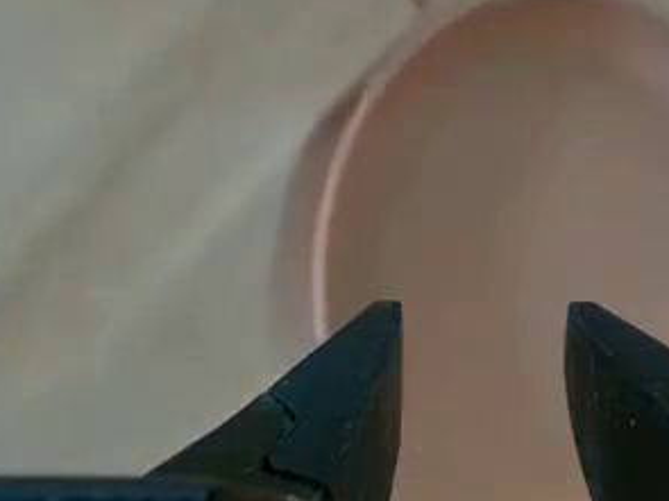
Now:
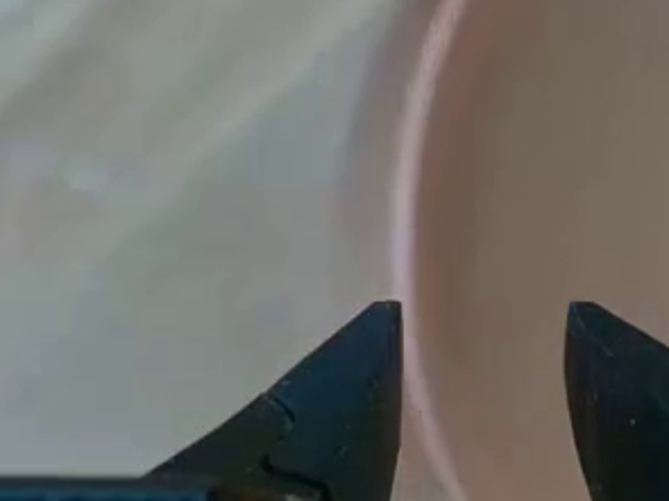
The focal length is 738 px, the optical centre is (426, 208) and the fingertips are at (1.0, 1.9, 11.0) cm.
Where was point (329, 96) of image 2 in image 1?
[257, 228]
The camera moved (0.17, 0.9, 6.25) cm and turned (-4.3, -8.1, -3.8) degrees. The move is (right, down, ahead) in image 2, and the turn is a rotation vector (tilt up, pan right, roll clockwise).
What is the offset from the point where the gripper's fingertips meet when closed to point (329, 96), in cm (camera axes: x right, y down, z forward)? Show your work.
Same point in image 1: (257, 228)
Lens distortion: small
Corrected for the turn = (257, 228) rotated by (4.3, 8.1, 3.8) degrees = (365, 165)
Disparity in y = 165 − 96 = 69 px
Pixels from centre = 165 − 208 = -43 px
Depth = (focal length × move down − pixels from centre × move ahead) / disparity = (738 × 0.9 − (-43) × 6.25) / 69 = (664.2 − (-268.75)) / 69 = 932.95 / 69 = 13.5 cm
Right of the camera = (x − centre x) × depth / focal length = (329 − 426) × 13.5 / 738 = -1.8 cm
Down from the camera = (y − centre y) × depth / focal length = (96 − 208) × 13.5 / 738 = -2.0 cm
From the fingertips = (right, down, depth) − fingertips = (-1.8, -2.0, 13.5) − (1.0, 1.9, 11.0) = (-2.8, -3.9, 2.5) cm
Would closing now pinch that exact spot? no
